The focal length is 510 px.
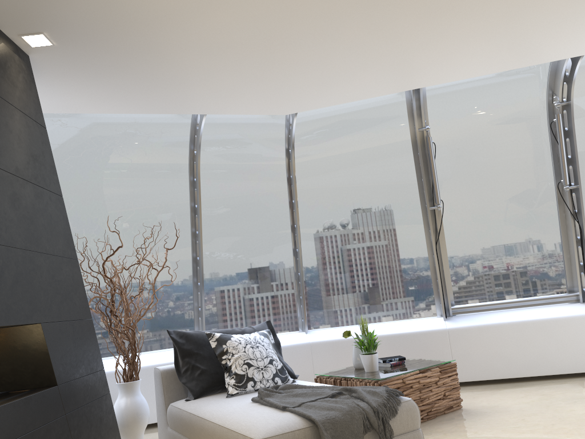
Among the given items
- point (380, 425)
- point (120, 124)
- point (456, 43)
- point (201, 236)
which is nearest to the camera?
point (380, 425)

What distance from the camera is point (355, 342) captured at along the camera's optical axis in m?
4.78

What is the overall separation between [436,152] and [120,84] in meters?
3.53

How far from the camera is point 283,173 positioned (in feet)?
20.1

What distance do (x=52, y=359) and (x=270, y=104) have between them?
2.74m

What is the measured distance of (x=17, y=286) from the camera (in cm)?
288

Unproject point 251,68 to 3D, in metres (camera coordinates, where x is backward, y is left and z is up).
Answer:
(-3.90, 0.31, 1.16)

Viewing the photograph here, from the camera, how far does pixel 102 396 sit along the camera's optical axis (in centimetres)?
390

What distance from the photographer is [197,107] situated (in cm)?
450

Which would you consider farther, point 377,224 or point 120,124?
point 377,224

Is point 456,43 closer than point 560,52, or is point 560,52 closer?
point 456,43

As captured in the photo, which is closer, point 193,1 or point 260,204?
point 193,1

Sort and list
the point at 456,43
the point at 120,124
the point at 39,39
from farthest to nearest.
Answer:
the point at 120,124 → the point at 456,43 → the point at 39,39

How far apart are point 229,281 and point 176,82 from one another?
2.75 m

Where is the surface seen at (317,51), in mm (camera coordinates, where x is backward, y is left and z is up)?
(-3740, -183, 1242)

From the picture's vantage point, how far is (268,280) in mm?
6202

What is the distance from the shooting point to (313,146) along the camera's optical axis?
5998mm

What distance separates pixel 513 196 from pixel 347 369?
2.74 meters

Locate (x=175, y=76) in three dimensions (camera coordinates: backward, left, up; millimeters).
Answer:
(-3871, 897, 1093)

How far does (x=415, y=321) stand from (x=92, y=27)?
4.51 meters

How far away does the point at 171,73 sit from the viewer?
150 inches

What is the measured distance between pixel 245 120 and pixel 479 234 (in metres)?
2.97

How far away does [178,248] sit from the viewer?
5.79 metres
